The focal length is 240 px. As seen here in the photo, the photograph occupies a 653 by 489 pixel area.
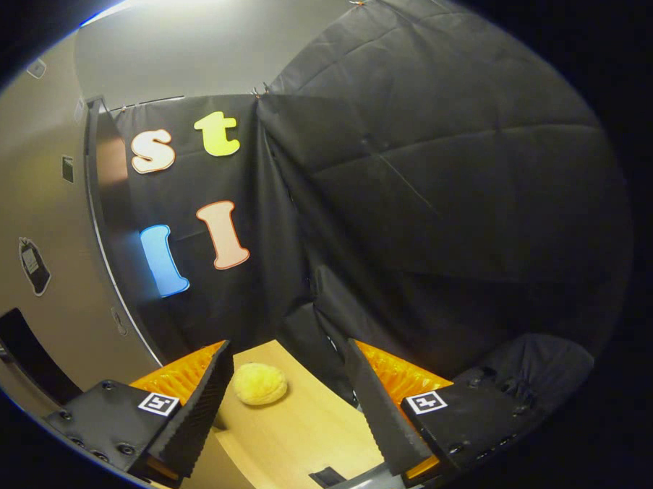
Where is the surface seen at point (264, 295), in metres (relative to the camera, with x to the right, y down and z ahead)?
(-0.273, 0.262, 0.983)

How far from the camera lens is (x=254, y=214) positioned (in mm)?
948

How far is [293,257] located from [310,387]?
60.7 cm

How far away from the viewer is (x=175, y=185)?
2.321ft

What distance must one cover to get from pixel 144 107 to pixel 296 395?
1342mm

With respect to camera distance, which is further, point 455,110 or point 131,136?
point 131,136

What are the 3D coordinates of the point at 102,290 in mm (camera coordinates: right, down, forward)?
(-308, 73, 203)

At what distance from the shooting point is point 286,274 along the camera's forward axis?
996 millimetres

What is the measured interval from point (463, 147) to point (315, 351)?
42.52 inches

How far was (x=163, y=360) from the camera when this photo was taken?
0.291 metres

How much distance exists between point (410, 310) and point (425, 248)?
0.242 m

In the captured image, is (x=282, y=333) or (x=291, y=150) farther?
(x=282, y=333)

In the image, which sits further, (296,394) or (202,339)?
(202,339)

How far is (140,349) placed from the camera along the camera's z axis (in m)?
0.247

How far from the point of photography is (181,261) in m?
0.727

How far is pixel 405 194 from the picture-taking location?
514 mm

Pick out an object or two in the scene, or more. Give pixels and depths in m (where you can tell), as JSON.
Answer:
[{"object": "dark door handle", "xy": [27, 355]}, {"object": "yellow plush ball", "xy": [259, 384], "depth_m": 0.522}]

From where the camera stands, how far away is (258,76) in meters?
0.923
